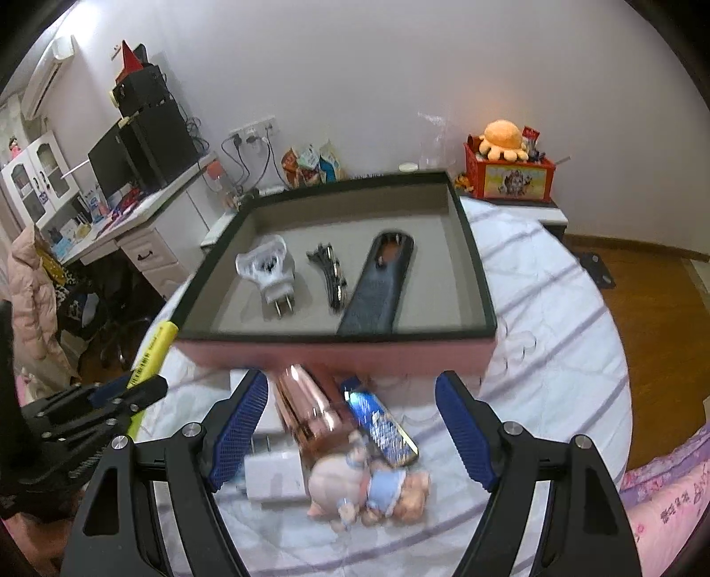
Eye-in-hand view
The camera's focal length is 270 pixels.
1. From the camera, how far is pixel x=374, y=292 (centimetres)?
24.6 centimetres, roughly.
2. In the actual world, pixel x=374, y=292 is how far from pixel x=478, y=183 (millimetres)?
About 849 millimetres apart.
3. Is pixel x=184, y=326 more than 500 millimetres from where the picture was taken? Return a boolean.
false
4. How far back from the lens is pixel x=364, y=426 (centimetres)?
I'd estimate 17.5 centimetres.
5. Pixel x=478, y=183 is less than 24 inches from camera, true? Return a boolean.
false
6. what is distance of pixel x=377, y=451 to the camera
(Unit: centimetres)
17.0 centimetres from the camera.
